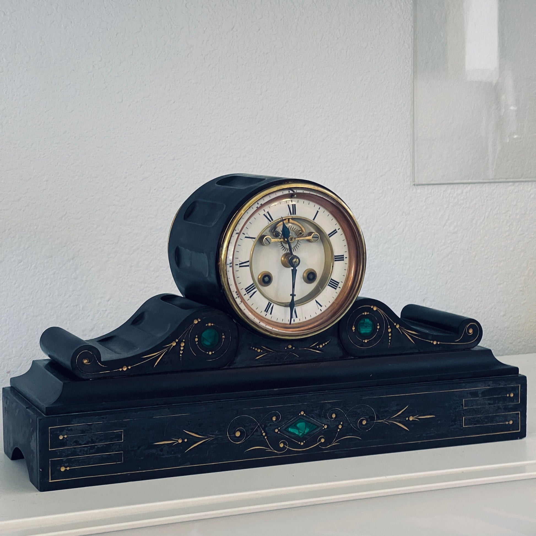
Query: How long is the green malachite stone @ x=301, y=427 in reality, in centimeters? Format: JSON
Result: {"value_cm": 2.9}
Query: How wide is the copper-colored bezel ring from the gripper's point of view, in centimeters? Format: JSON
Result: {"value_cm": 14.4}
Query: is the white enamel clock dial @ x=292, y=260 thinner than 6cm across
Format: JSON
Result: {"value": false}
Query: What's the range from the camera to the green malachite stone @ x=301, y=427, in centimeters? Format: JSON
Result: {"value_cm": 113.2}
